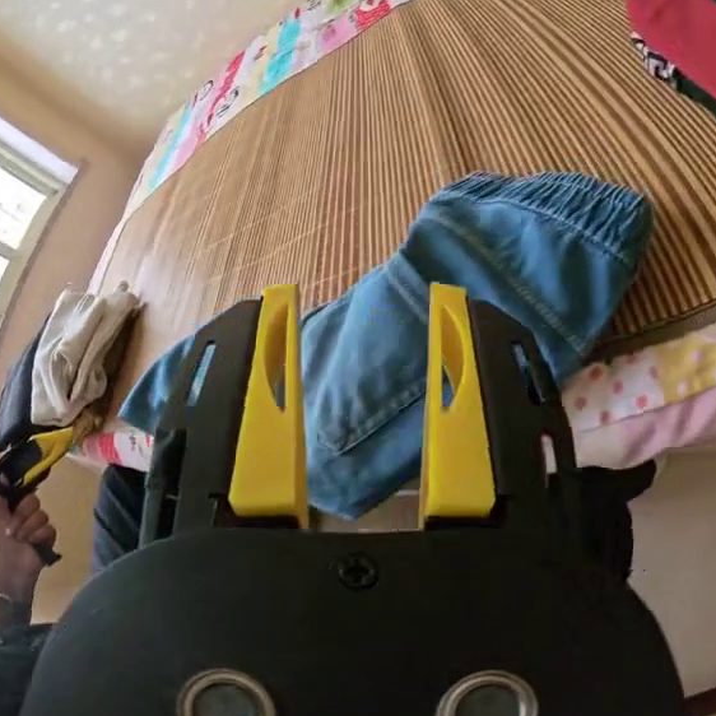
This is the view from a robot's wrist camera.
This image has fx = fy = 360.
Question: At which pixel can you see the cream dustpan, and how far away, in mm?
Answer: I can't tell, because I don't see any cream dustpan.

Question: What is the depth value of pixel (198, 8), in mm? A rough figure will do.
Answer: 907 mm

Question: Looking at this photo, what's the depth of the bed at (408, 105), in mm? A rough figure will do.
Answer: 386 mm

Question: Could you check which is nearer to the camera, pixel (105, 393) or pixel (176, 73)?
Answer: pixel (105, 393)

